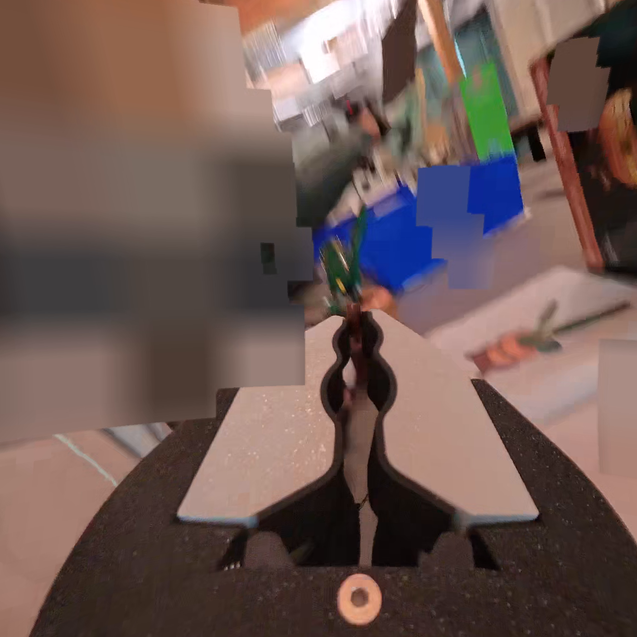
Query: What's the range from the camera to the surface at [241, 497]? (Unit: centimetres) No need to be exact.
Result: 7 centimetres.
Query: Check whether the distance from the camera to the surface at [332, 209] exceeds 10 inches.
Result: Yes.
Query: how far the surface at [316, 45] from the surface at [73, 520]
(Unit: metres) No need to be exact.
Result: 5.73 metres.
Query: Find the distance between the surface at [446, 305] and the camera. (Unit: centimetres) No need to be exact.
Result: 45 centimetres.
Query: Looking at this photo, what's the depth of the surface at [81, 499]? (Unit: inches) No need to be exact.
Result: 9 inches.
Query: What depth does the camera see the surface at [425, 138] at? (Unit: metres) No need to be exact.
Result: 1.04 metres.
